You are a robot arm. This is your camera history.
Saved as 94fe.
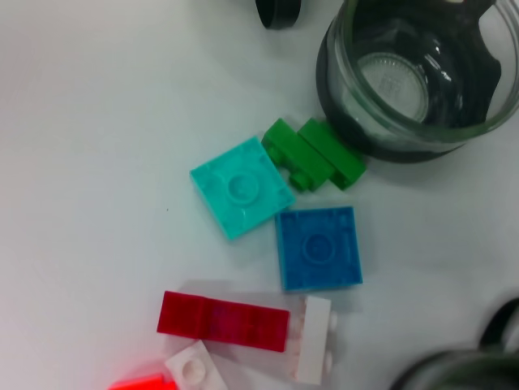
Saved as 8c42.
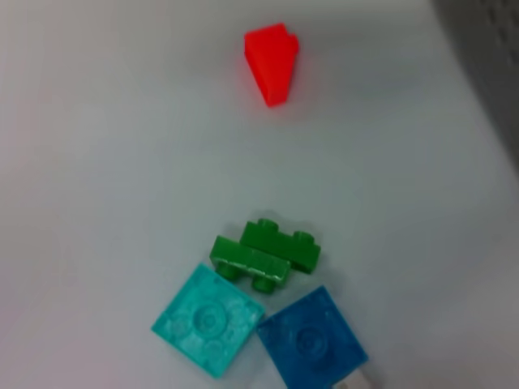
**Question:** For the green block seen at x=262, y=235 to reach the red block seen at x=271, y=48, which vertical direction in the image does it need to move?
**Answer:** up

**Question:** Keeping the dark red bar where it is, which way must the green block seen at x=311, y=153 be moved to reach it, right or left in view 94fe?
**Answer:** left

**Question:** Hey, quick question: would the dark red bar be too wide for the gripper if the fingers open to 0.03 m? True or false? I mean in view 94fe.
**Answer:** false

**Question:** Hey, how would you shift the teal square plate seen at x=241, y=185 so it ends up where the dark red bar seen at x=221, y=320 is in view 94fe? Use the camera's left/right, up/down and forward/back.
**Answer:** left 0.007 m; down 0.051 m; back 0.012 m

